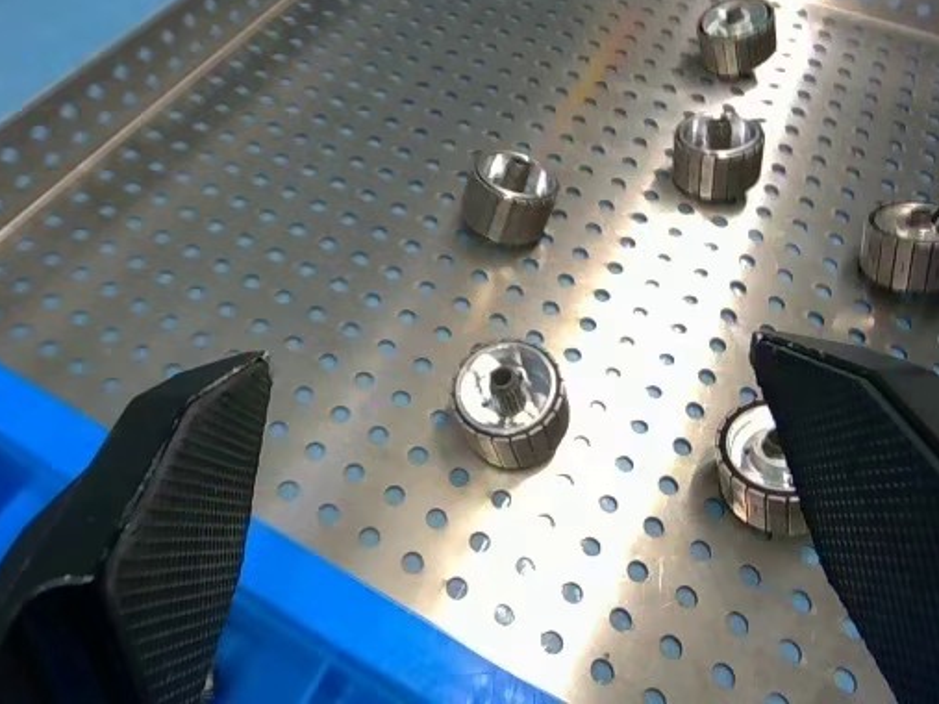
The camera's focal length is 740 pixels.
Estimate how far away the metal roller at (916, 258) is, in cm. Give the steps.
Actual size: about 3.6 cm
Edges: (916, 202), (916, 291)
Size in pixels = 291 - 202 = 89 px
Distance from the camera = focal length * actual size / size in pixels = 740 * 3.6 / 89 = 29.9 cm
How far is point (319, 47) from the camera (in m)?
0.396
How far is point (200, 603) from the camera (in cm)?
7.7
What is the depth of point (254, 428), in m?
0.098
